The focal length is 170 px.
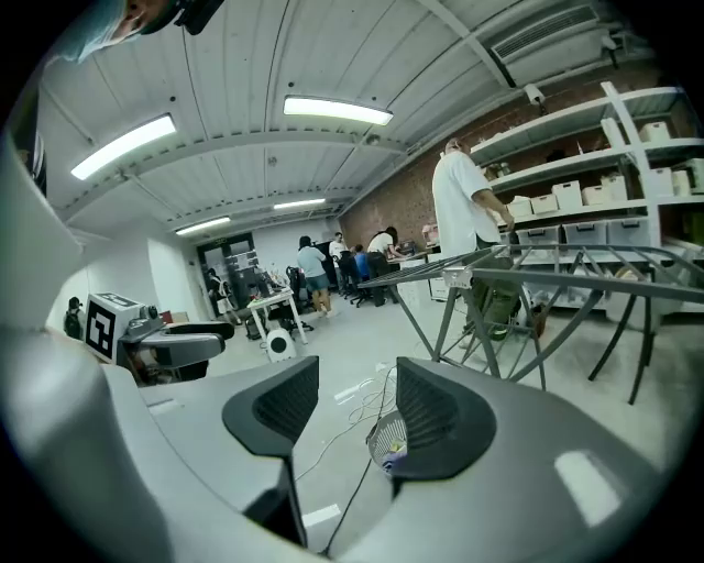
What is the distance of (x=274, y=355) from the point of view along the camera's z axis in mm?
1659

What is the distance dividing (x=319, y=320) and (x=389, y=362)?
6.263 ft

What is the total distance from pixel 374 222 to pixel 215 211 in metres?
3.802

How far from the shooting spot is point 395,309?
2.633 metres

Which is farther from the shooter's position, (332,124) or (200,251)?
(200,251)

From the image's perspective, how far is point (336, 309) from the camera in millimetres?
3452

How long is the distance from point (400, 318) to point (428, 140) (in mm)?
2866

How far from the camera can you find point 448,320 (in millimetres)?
468

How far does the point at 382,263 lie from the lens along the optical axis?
2.757 metres

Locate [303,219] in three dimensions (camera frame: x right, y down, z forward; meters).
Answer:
(-1.585, -1.798, 4.835)

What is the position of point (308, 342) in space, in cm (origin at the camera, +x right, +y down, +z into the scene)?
(-64.7, 91.6, 220.2)

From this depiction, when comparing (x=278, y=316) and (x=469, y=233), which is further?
(x=278, y=316)

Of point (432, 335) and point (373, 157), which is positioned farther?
point (373, 157)

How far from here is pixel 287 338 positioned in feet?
5.811

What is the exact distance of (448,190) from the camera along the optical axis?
2.862ft

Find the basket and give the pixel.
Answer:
(382, 440)

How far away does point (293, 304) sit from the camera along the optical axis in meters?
2.084

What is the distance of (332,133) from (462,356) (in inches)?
122.21
